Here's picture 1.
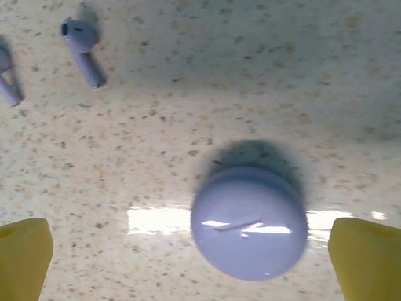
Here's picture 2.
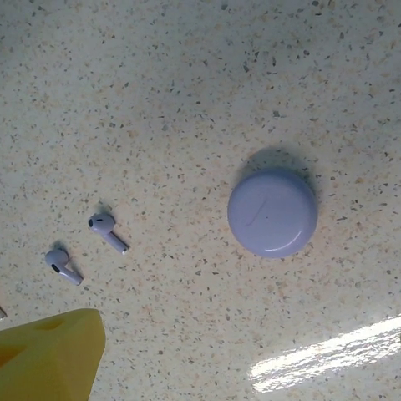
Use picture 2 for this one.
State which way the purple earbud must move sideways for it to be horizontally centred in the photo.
Right

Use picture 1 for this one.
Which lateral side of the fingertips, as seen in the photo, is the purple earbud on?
Left

